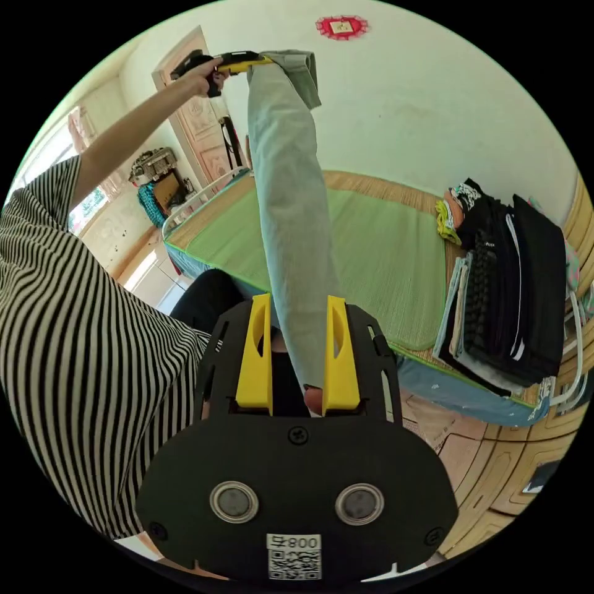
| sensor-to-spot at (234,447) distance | 0.040 m |
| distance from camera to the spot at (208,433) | 0.042 m |
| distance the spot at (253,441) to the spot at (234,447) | 0.006 m |
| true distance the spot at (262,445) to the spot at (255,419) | 0.009 m |
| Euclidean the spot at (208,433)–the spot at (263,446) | 0.019 m |
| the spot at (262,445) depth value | 0.042 m |
